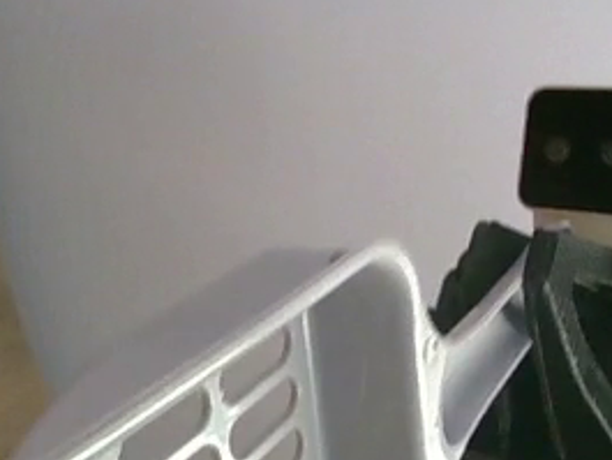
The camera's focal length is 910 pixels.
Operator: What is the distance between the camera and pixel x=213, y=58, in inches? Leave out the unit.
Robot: 27.5
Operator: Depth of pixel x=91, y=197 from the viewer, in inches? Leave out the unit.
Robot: 28.2
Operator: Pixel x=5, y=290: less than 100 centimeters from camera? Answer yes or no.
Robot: yes
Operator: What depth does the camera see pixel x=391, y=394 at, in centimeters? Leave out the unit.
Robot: 16.1
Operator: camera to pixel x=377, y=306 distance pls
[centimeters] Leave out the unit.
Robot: 15.4
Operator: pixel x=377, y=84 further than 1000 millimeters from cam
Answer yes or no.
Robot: no
